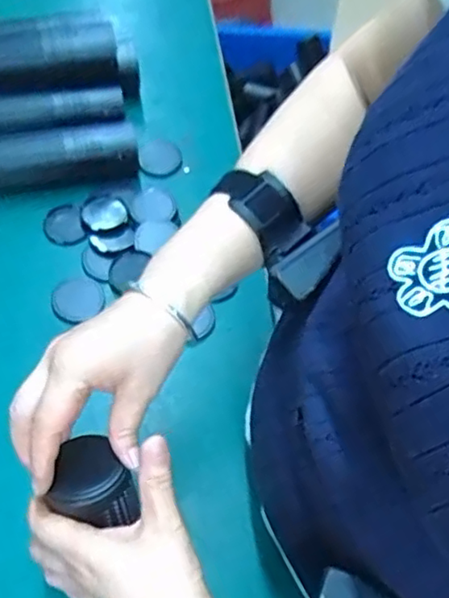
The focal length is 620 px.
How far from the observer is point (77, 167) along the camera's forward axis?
26.65 inches

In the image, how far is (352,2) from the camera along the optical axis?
1.161 metres

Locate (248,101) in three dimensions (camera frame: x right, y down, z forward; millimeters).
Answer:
(53, -436, 1396)

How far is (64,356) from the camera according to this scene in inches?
14.13

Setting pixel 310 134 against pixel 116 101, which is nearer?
pixel 310 134

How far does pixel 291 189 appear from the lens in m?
0.403

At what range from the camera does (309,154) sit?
1.328ft

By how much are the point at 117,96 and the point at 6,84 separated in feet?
0.389

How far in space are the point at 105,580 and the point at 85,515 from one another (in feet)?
0.136

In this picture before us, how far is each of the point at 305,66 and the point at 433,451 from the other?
56.29 inches

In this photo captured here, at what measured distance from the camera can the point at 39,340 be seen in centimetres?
59.9

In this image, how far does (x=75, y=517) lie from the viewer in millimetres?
366

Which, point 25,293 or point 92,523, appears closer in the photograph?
point 92,523

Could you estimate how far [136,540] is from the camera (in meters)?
0.348

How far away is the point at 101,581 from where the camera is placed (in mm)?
340

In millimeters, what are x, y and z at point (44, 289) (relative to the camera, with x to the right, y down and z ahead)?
(-182, -10, 628)

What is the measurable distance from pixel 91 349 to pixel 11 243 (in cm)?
33.9

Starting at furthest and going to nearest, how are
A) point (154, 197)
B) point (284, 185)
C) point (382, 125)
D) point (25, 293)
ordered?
point (154, 197)
point (25, 293)
point (284, 185)
point (382, 125)

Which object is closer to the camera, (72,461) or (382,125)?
(382,125)

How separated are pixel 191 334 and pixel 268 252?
0.239ft

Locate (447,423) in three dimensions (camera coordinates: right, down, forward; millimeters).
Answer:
(70, 39, 192)

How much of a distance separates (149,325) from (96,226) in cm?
31.9

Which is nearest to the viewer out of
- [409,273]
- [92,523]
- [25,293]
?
[409,273]
